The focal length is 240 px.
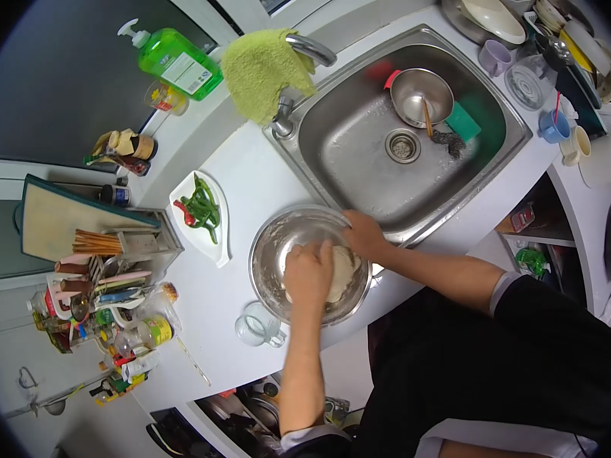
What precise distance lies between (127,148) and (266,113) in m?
0.350

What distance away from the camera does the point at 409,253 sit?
0.342 m

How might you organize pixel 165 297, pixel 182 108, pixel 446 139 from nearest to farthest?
pixel 182 108
pixel 446 139
pixel 165 297

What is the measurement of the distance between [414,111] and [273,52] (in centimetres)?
59.4

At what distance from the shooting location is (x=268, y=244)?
20.26 inches

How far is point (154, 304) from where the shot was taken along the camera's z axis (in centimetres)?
63.4

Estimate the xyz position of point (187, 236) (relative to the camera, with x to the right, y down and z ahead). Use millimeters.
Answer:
(-336, 20, 609)

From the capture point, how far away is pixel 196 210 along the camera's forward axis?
1.964 feet

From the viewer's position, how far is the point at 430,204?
63.6cm

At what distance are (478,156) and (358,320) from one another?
0.620m

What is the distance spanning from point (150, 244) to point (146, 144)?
0.874 feet

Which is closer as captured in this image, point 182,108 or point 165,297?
point 182,108

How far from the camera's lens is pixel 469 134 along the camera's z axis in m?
0.576

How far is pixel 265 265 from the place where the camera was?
1.708ft

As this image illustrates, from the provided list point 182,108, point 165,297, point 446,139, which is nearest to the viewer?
point 182,108

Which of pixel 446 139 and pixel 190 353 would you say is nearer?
pixel 446 139

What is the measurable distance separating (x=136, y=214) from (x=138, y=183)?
0.091 meters

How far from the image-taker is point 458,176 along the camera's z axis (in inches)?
23.82

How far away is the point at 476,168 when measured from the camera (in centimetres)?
58.3

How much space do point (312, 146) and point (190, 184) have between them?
360mm

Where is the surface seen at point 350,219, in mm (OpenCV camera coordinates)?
(80, -17, 417)

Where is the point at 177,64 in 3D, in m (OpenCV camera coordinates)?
(-0.261, -0.333, 0.335)
